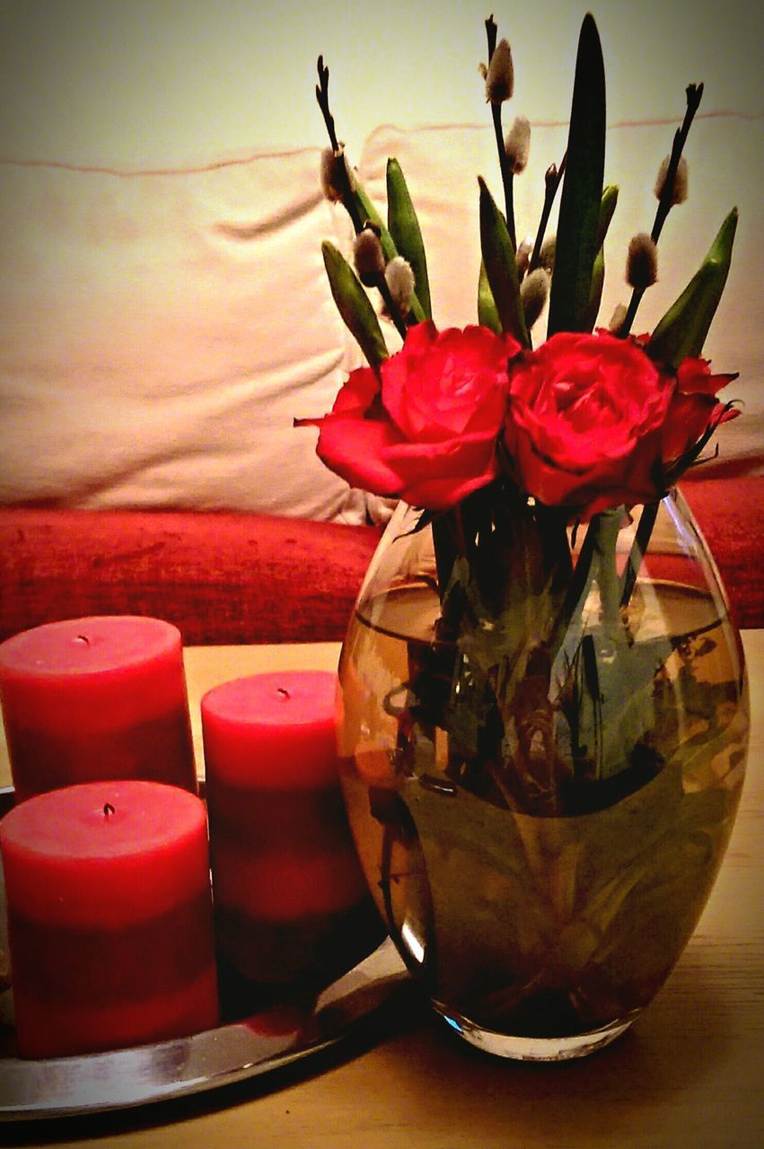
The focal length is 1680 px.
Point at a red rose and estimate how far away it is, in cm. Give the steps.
Pixel: (422, 418)
Edges: (346, 480), (513, 340)
Size in the image = sqrt((513 - 346)^2 + (480 - 340)^2) = 218 px
Actual size ≈ 7.8 cm
Distance = focal length * actual size / size in the image = 1680 * 7.8 / 218 = 60.1 cm
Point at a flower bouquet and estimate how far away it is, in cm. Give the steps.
Pixel: (532, 602)
Edges: (492, 23), (548, 1053)
Size in the image = sqrt((548 - 492)^2 + (1053 - 23)^2) = 1032 px
Actual size ≈ 38.7 cm
Distance = focal length * actual size / size in the image = 1680 * 38.7 / 1032 = 63.0 cm
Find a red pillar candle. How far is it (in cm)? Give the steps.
Pixel: (282, 832)
Edges: (263, 676), (298, 979)
Size in the image = sqrt((298 - 263)^2 + (979 - 676)^2) = 305 px
Actual size ≈ 13.5 cm
Distance = focal length * actual size / size in the image = 1680 * 13.5 / 305 = 74.4 cm
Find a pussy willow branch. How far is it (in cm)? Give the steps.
Pixel: (348, 189)
Edges: (319, 57), (401, 337)
Size in the image = sqrt((401 - 319)^2 + (337 - 57)^2) = 292 px
Actual size ≈ 10.9 cm
Distance = focal length * actual size / size in the image = 1680 * 10.9 / 292 = 62.7 cm
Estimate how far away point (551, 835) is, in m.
0.626
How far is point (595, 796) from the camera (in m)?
0.622
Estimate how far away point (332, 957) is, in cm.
75.2
